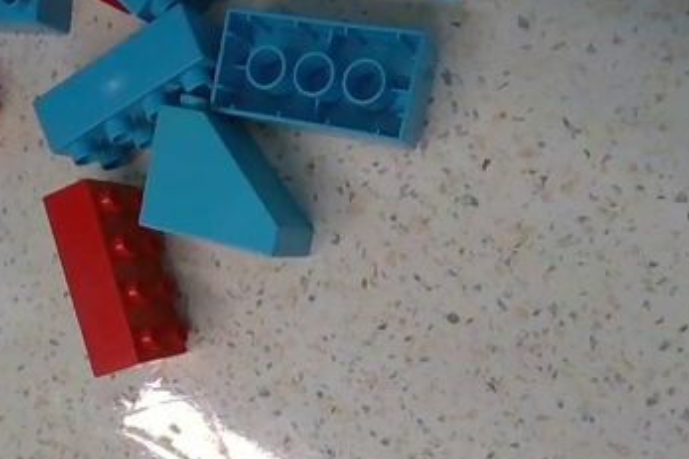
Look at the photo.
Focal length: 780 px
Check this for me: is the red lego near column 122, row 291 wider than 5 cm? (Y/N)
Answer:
N
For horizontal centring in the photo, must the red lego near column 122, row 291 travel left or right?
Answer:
right
